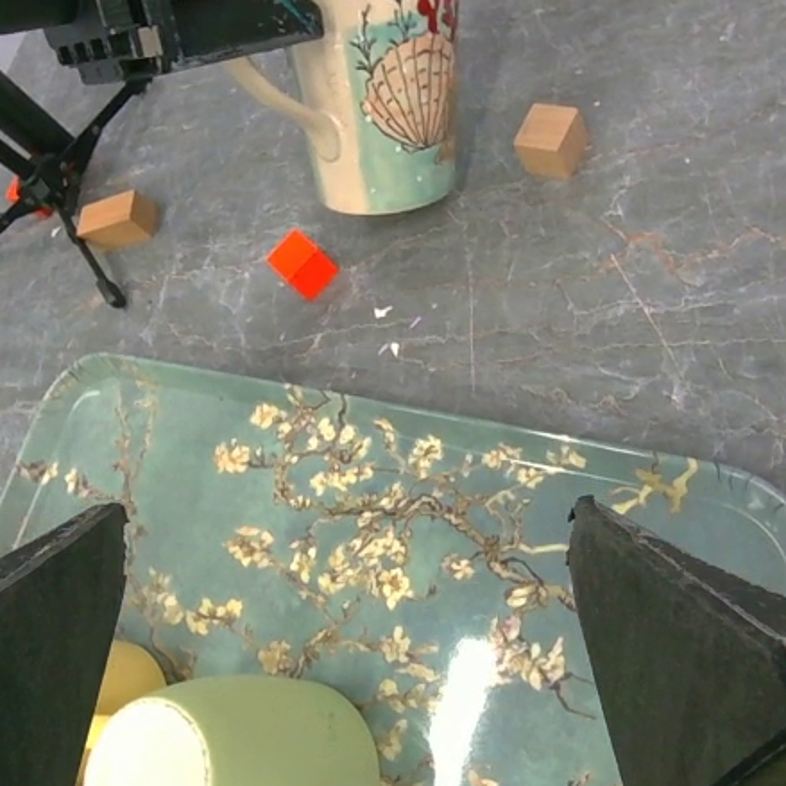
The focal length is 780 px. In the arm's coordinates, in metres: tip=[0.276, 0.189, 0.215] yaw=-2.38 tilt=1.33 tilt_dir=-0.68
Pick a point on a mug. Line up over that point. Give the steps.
Mug: at (376, 108)
Where the gripper would land: (581, 649)
Offset right in the image ~ -0.045 m
Offset up in the image ~ 0.234 m
Image right, in the arm's axes = (cos(yaw), sin(yaw)) = (cos(-2.38), sin(-2.38)) = (-0.724, -0.690)
Image up, in the arm's axes = (-sin(yaw), cos(yaw)) = (0.690, -0.724)
Move = offset right * image right + offset up * image up = -0.045 * (-0.724, -0.690) + 0.234 * (0.690, -0.724) = (0.194, -0.138) m
Goal = tip + move = (0.276, 0.189) + (0.194, -0.138) = (0.470, 0.051) m
Distance to move = sqrt(0.194**2 + (-0.138)**2) = 0.238 m
Lined up to begin with (within 0.02 m)? 0.238 >= 0.02, so no
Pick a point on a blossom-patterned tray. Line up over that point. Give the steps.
Blossom-patterned tray: at (350, 527)
Where the gripper would land: (581, 649)
Offset right in the image ~ -0.103 m
Offset up in the image ~ 0.065 m
Image right, in the arm's axes = (cos(yaw), sin(yaw)) = (cos(-2.38), sin(-2.38)) = (-0.724, -0.690)
Image up, in the arm's axes = (-sin(yaw), cos(yaw)) = (0.690, -0.724)
Move = offset right * image right + offset up * image up = -0.103 * (-0.724, -0.690) + 0.065 * (0.690, -0.724) = (0.119, 0.024) m
Goal = tip + move = (0.276, 0.189) + (0.119, 0.024) = (0.395, 0.213) m
Distance to move = sqrt(0.119**2 + 0.024**2) = 0.121 m
Lined up to begin with (within 0.02 m)? 0.121 >= 0.02, so no
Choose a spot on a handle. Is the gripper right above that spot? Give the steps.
Handle: at (312, 120)
Where the gripper would land: (581, 649)
Offset right in the image ~ -0.078 m
Offset up in the image ~ 0.240 m
Image right, in the arm's axes = (cos(yaw), sin(yaw)) = (cos(-2.38), sin(-2.38)) = (-0.724, -0.690)
Image up, in the arm's axes = (-sin(yaw), cos(yaw)) = (0.690, -0.724)
Move = offset right * image right + offset up * image up = -0.078 * (-0.724, -0.690) + 0.240 * (0.690, -0.724) = (0.222, -0.120) m
Goal = tip + move = (0.276, 0.189) + (0.222, -0.120) = (0.498, 0.069) m
Distance to move = sqrt(0.222**2 + (-0.120)**2) = 0.252 m
Lined up (within 0.02 m)? 0.252 >= 0.02, so no
